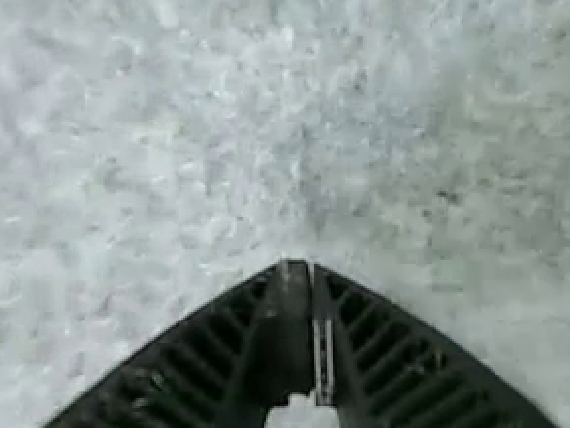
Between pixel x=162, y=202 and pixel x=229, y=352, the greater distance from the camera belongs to pixel x=162, y=202.
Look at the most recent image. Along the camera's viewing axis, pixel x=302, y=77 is 5.4 inches out.
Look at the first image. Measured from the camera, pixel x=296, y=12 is 5.3 inches away.
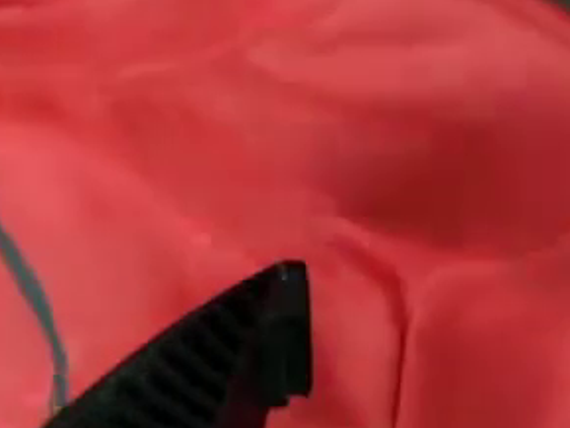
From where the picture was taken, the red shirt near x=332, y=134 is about 6.2 inches away.
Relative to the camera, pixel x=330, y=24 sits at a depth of 5.8 inches.
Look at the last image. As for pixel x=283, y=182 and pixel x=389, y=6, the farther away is pixel x=283, y=182.
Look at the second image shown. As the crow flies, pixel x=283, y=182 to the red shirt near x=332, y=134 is 0.6 inches.
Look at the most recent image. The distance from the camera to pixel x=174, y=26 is 6.0 inches.
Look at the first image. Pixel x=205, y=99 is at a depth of 5.5 inches.
